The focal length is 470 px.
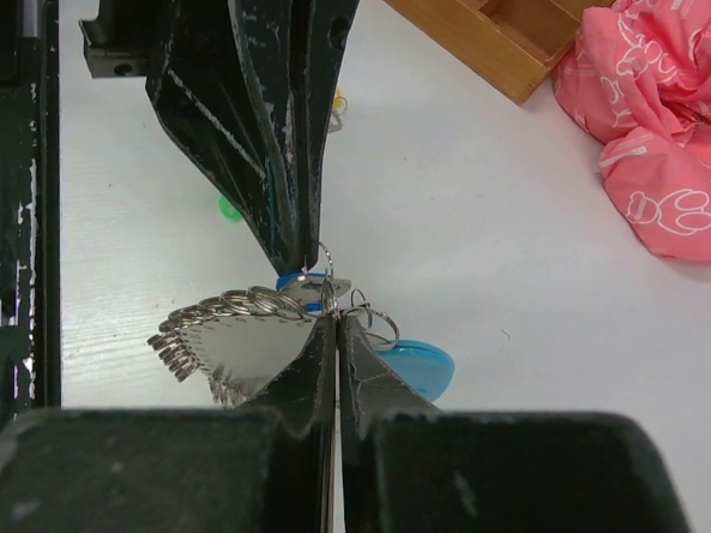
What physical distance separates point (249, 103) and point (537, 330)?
0.976 feet

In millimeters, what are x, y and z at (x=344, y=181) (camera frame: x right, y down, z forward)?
(-9, -68, 379)

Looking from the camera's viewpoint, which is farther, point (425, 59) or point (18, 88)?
point (425, 59)

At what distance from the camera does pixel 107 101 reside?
35.9 centimetres

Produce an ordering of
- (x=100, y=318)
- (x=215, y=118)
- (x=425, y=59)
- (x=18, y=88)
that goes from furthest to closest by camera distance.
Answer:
1. (x=425, y=59)
2. (x=18, y=88)
3. (x=100, y=318)
4. (x=215, y=118)

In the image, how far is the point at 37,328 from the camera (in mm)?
284

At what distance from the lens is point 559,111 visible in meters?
0.472

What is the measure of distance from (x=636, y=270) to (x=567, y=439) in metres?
0.445

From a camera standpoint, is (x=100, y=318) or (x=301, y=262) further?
(x=100, y=318)

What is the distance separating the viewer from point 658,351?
385mm

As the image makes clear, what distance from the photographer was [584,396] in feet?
1.157

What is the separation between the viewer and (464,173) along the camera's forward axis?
0.411m

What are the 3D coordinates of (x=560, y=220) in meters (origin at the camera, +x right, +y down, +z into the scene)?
(0.181, -0.041, 0.416)

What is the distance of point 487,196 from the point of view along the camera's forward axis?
408 millimetres

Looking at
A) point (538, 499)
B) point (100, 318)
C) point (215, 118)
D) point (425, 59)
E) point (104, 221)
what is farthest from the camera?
point (425, 59)

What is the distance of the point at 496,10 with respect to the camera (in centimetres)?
49.0

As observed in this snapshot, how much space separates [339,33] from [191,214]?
0.229 meters

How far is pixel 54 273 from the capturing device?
0.984 feet

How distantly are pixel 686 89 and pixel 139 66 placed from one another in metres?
0.460

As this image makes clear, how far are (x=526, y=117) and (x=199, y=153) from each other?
1.247ft

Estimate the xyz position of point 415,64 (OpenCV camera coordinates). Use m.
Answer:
(0.057, -0.194, 0.452)

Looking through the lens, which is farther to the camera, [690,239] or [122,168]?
[690,239]

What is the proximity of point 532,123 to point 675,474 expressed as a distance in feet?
1.046
